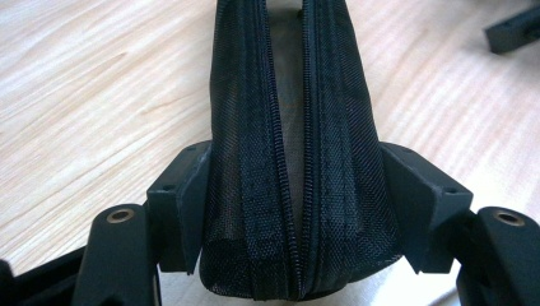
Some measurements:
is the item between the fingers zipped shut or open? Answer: It's unzipped, with a gap between the two rows of teeth.
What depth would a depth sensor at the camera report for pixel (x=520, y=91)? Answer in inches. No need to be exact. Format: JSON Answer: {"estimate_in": 7}
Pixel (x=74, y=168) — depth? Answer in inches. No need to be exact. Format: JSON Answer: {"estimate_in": 6}
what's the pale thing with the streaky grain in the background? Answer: It's a light wood-grain surface, like a tabletop.
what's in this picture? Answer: A robot gripper's black fingers are on either side of a black mesh fabric case over a light wood-grain surface.
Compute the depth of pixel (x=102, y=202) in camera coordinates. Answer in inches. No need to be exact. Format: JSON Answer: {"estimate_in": 6}
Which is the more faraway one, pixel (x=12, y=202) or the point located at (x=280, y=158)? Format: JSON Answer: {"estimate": "pixel (x=12, y=202)"}
